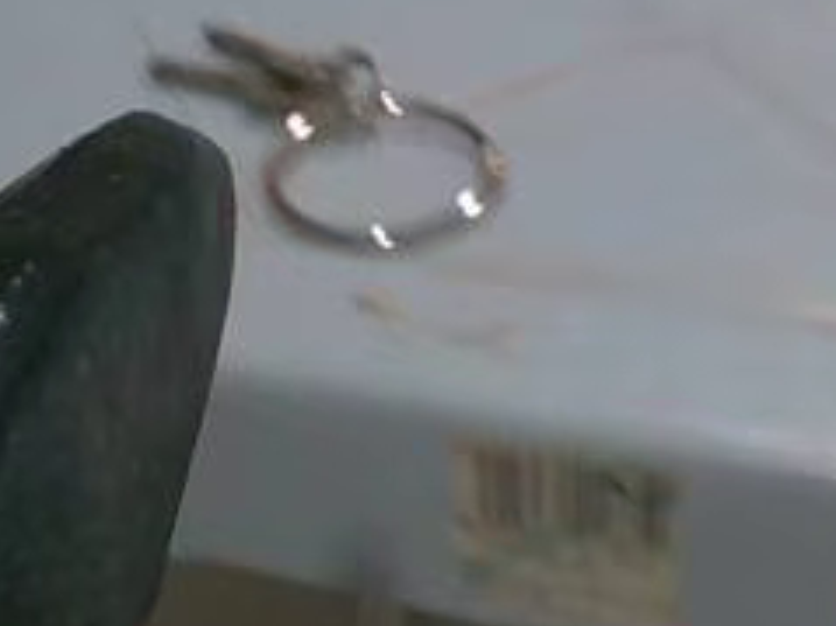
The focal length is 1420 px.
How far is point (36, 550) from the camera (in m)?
0.07
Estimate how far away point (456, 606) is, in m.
0.19
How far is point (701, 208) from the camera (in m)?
0.24
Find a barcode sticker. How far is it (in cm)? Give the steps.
Position in the image: (568, 536)
Edges: (456, 528), (675, 548)
Size in the image = √((675 - 456)² + (548 - 528)²) = 220 px
Physical size ≈ 2.9 cm
Depth = focal length × physical size / size in the image = 1420 × 2.9 / 220 = 18.7 cm
